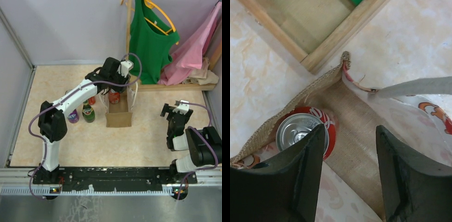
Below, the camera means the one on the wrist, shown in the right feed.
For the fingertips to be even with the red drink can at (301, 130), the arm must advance 22 mm.
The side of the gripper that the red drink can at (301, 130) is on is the left.
